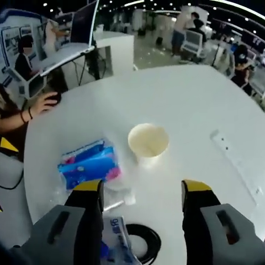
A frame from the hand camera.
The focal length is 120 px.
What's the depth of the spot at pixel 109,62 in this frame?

1655 mm

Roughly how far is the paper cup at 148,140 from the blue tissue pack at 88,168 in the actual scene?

141 mm

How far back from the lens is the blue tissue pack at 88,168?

230 mm

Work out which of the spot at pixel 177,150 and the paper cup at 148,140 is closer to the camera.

The paper cup at 148,140

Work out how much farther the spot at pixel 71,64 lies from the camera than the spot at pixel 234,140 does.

990 mm

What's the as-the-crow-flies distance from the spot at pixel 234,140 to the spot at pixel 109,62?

1953 mm

